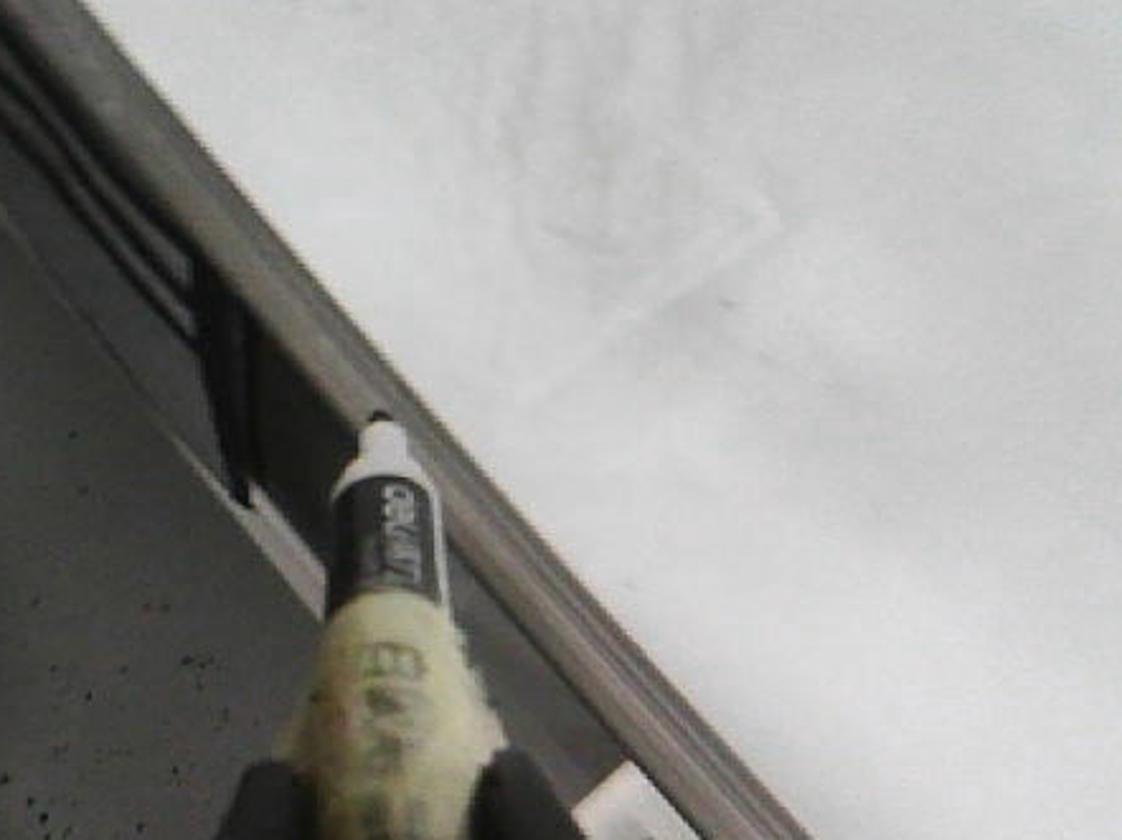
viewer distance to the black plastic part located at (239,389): 596mm
